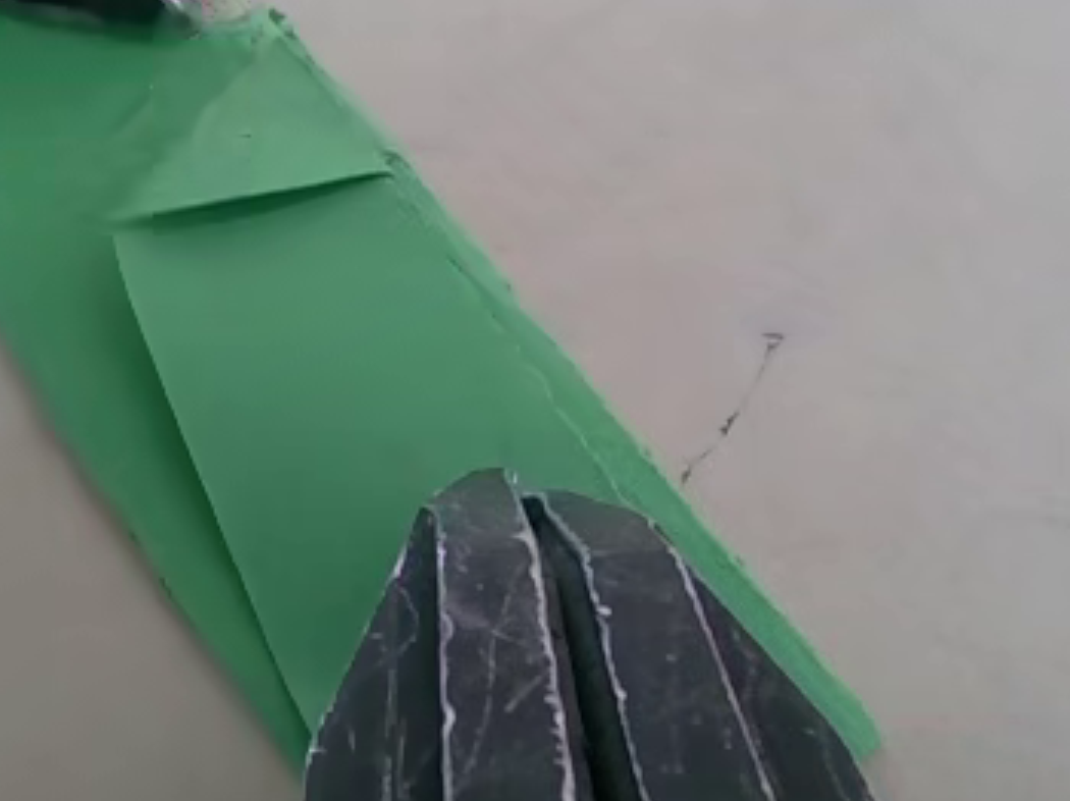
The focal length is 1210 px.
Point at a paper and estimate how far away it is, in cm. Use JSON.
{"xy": [267, 343], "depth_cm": 12.6}
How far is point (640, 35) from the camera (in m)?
0.149
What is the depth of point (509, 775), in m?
0.061
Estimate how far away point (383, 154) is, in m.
0.140
